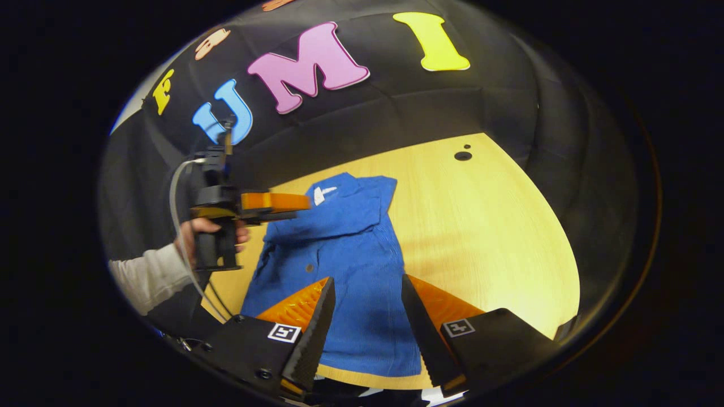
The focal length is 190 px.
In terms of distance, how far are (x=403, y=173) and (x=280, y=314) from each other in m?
0.515

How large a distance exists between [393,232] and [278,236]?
1.076ft

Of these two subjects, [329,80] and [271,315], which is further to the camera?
[329,80]

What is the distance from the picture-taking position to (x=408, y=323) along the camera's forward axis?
21.6cm

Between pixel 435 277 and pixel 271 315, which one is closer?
pixel 271 315

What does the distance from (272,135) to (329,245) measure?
1.833 feet

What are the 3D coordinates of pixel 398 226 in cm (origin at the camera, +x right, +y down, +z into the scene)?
(7.7, 4.6, 38.9)

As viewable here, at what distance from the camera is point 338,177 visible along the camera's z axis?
0.623 meters

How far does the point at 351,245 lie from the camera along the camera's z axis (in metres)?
0.385

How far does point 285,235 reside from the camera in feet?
1.550

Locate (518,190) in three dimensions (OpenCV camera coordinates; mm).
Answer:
(364, -47, 307)

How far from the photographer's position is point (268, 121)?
56.1cm

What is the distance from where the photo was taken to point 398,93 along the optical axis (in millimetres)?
449

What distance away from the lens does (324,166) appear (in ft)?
2.481

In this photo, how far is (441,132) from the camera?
1.824 feet

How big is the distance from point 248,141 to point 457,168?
818 millimetres

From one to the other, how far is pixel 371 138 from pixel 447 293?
624mm

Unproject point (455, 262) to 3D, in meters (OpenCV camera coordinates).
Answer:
(0.156, 0.106, 0.269)

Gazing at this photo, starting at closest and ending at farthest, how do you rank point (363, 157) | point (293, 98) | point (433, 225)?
point (433, 225)
point (293, 98)
point (363, 157)

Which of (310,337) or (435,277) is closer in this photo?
(310,337)

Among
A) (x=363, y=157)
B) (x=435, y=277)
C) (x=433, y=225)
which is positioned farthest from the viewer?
(x=363, y=157)

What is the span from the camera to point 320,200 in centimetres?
59.3

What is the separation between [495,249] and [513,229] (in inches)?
2.45
